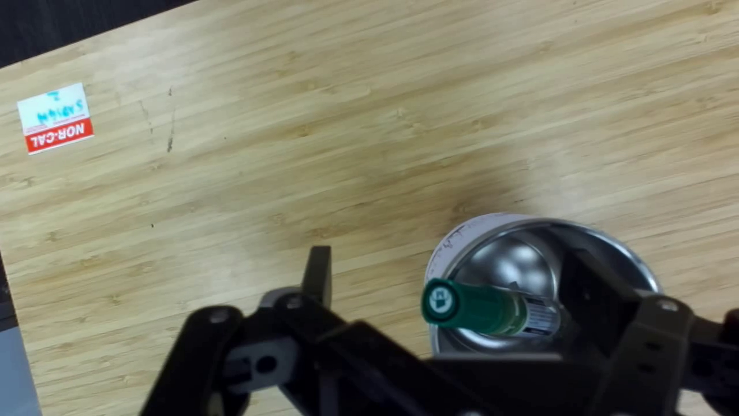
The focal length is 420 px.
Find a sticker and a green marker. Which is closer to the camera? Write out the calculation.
Sticker: pixel (55, 111), depth ≈ 27.7 cm
Green marker: pixel (493, 311), depth ≈ 14.9 cm
Comparison: 14.9 < 27.7
Answer: green marker
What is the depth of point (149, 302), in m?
0.271
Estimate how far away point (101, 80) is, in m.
0.272
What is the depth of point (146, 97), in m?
0.269
